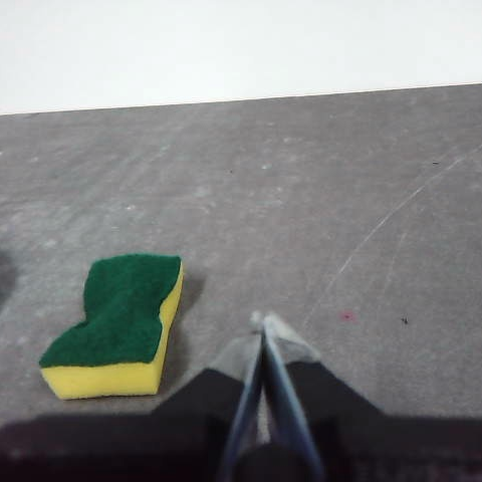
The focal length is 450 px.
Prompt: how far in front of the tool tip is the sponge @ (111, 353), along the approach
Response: 10.0 cm

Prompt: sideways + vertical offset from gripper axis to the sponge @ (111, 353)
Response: Left: 8.5 cm and down: 8.0 cm

